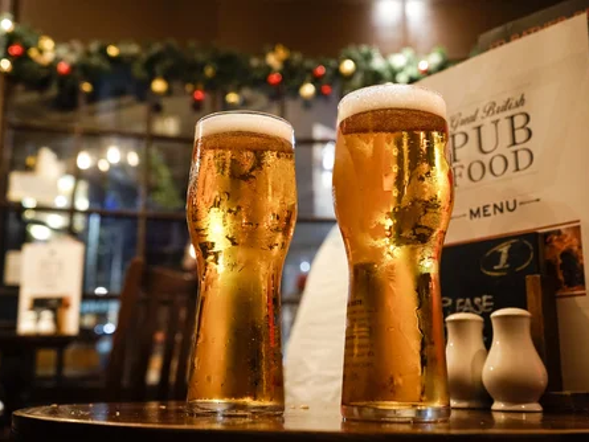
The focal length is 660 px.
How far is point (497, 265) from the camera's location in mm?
877

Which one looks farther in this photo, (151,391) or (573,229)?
(151,391)

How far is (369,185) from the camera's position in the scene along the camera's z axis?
1.86ft

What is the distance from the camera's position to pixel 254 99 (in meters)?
4.36

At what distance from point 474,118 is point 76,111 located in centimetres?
363

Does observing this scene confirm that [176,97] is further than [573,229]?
Yes

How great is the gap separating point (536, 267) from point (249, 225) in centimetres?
41

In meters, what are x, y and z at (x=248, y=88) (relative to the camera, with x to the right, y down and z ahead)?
(-0.29, -0.84, 4.21)

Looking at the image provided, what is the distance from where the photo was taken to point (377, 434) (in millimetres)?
374

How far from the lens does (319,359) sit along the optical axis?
1.53 meters

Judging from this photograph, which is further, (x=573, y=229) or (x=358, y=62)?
(x=358, y=62)

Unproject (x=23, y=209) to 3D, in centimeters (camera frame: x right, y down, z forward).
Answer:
(-159, -7, 393)

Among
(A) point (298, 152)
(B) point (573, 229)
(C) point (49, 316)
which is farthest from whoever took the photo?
(A) point (298, 152)

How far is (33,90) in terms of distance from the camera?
13.4 feet

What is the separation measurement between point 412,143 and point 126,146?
3.85m

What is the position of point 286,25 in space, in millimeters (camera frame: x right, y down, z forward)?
(-53, -1317, 4482)

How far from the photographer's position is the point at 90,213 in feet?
13.2

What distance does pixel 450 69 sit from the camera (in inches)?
38.8

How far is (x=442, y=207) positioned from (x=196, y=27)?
416cm

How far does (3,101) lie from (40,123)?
24 cm

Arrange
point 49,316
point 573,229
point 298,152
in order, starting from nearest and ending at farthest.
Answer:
1. point 573,229
2. point 49,316
3. point 298,152

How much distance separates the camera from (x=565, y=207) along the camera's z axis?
2.66 feet

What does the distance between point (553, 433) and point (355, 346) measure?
0.20 m
